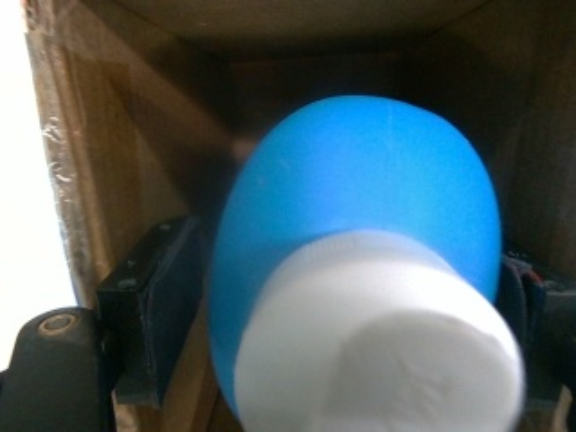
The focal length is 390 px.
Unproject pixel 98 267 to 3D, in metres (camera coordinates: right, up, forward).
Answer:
(-0.033, -0.009, 0.066)

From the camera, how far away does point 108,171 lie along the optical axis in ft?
0.262

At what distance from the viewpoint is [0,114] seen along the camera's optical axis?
9.64 inches

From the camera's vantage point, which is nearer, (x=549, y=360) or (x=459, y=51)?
(x=549, y=360)

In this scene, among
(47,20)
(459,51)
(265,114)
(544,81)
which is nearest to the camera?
(47,20)

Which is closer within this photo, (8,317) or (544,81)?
(544,81)

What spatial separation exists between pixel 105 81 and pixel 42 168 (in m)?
0.214

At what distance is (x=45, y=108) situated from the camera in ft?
0.211

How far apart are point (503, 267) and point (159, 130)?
0.092 meters

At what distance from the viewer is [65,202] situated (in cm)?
6.9

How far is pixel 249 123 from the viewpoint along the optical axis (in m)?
0.226

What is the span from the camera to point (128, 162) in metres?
0.089

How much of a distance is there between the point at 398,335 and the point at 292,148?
0.041 meters

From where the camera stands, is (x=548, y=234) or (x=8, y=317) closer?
(x=548, y=234)

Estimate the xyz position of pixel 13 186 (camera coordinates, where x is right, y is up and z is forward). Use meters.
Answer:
(-0.185, 0.020, 0.258)

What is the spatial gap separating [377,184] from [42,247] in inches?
10.76

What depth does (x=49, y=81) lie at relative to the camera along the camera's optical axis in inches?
2.50

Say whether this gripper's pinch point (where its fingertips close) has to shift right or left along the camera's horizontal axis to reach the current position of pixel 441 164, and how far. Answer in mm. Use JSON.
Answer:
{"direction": "right", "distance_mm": 23}

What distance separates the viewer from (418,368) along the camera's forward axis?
5.1 centimetres

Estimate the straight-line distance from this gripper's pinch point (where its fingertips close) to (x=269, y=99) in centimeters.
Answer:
13.2

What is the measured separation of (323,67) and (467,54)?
0.390 feet

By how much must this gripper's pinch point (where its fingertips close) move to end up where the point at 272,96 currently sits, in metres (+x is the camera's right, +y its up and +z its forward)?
(-0.016, 0.075, 0.107)

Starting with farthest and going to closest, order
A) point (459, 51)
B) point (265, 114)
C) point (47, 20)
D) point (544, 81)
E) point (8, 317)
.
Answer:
1. point (8, 317)
2. point (265, 114)
3. point (459, 51)
4. point (544, 81)
5. point (47, 20)

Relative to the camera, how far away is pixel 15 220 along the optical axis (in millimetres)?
264

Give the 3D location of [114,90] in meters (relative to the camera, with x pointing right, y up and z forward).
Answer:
(-0.037, 0.027, 0.083)

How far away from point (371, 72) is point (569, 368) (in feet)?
0.590

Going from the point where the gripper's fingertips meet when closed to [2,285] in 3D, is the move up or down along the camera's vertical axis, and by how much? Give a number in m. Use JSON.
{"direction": "down", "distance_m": 0.043}
